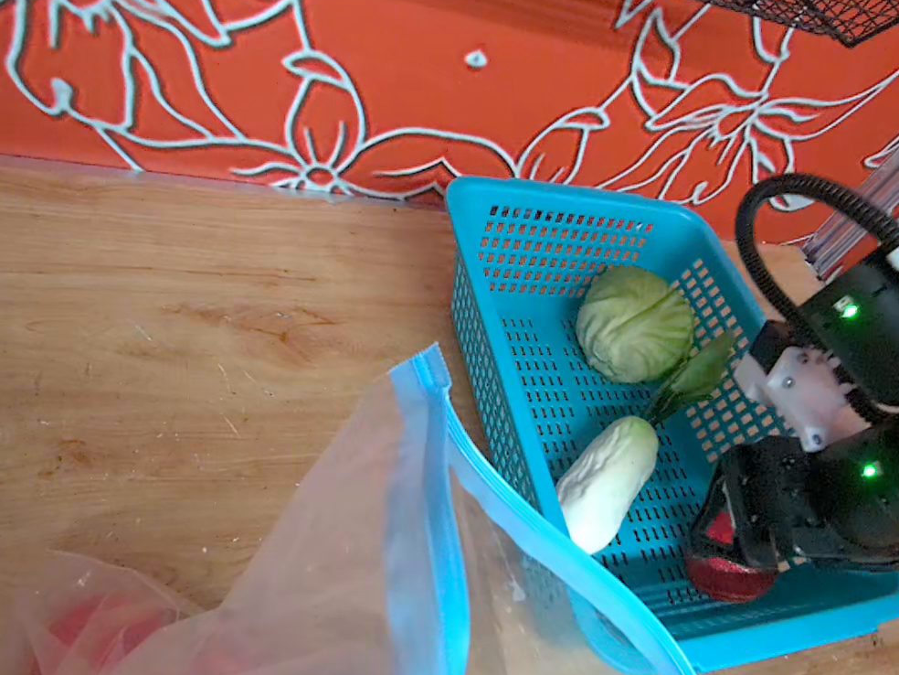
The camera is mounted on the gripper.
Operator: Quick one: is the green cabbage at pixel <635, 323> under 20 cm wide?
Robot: Yes.
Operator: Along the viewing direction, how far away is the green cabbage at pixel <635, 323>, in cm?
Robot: Around 50.5 cm.
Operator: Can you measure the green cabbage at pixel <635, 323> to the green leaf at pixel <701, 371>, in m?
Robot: About 0.063 m.
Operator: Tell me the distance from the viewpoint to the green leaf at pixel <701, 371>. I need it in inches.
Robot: 19.6 in, roughly.
